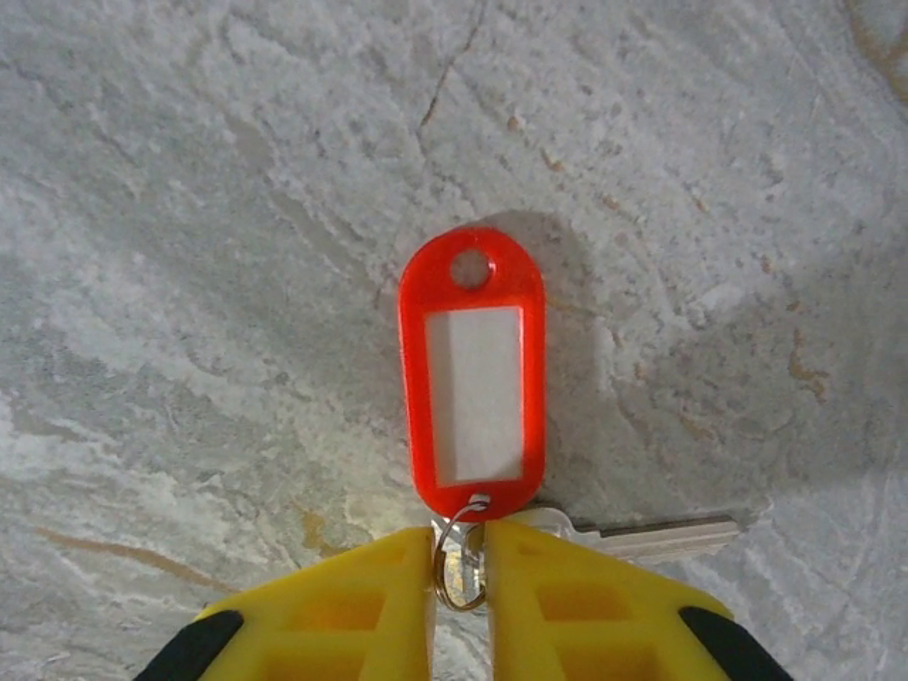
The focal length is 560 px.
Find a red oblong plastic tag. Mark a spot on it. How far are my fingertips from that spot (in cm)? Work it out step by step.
Where the fingertips would meet: pixel (462, 551), depth ≈ 9.3 cm
Red oblong plastic tag: pixel (471, 341), depth ≈ 8.5 cm
Forward = object depth - fingertip depth = 8.5 - 9.3 = -0.8 cm
Right of the fingertips ≈ 0.1 cm
Down from the fingertips ≈ -3.5 cm
Total distance = √(forward² + right² + down²) = √((-0.8)² + 0.1² + (-3.5)²) = 3.6 cm
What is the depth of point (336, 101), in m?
0.073
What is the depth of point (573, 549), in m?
0.079
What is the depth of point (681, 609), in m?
0.063
